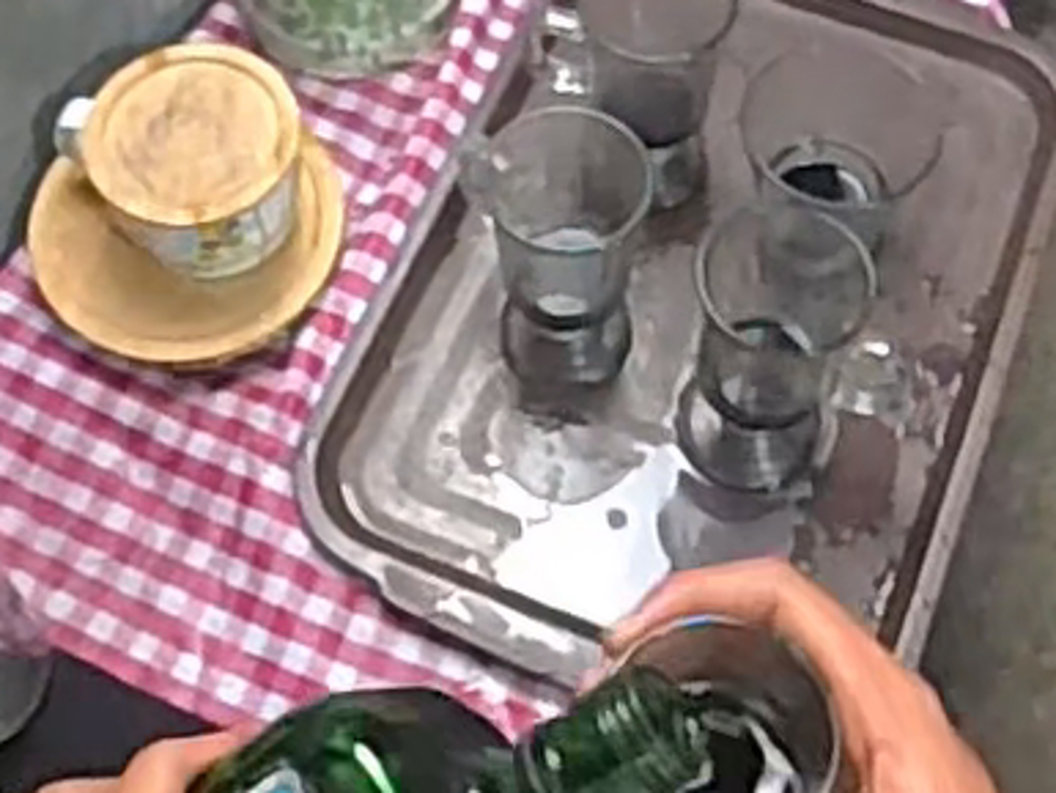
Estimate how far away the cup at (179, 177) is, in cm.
81.9
